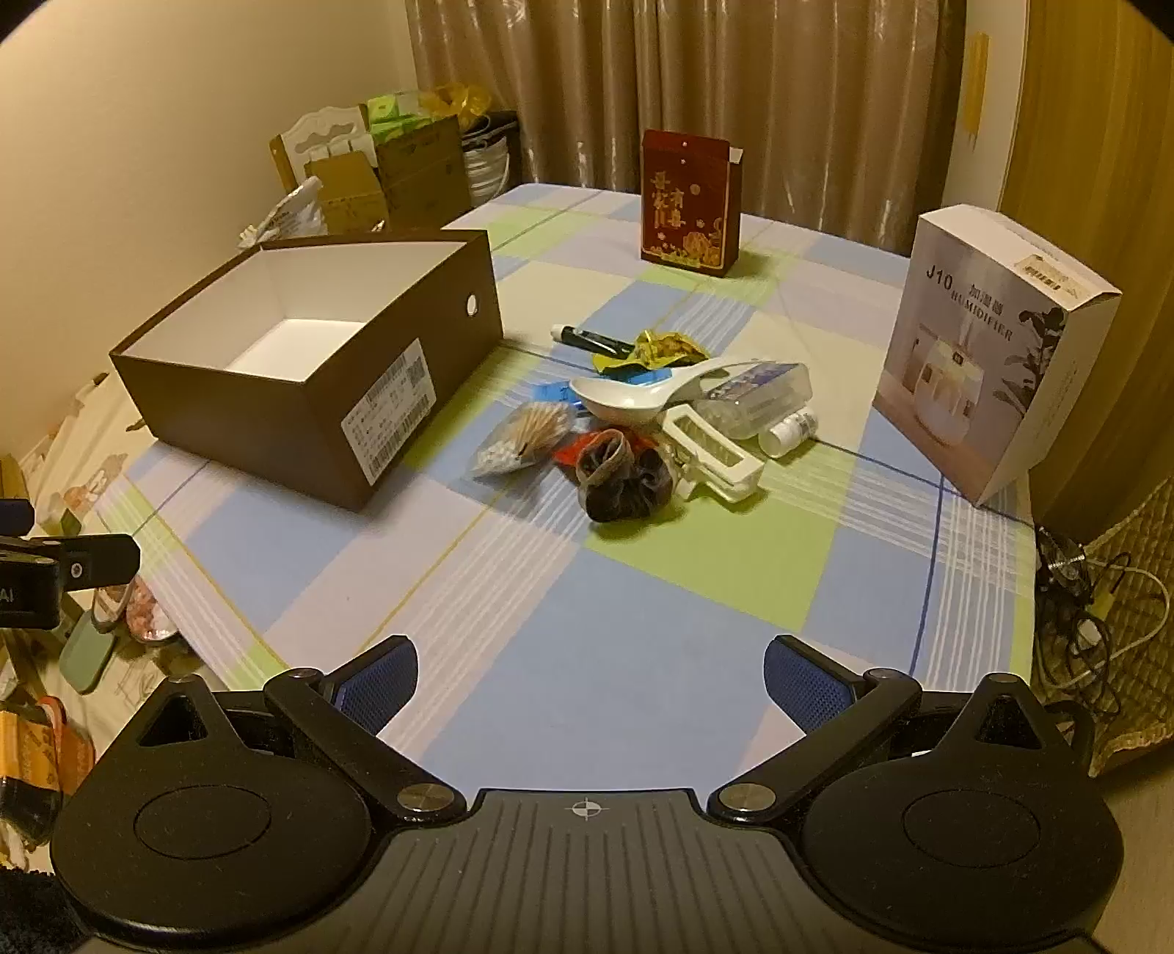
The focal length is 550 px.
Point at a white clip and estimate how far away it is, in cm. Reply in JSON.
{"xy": [708, 456], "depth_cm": 37.0}
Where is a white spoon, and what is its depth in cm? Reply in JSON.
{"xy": [630, 392], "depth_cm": 41.9}
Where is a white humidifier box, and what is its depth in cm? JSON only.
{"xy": [990, 360], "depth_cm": 29.1}
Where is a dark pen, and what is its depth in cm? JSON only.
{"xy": [591, 338], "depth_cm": 50.4}
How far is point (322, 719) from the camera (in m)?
0.072
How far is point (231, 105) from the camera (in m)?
1.151
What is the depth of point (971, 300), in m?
0.286
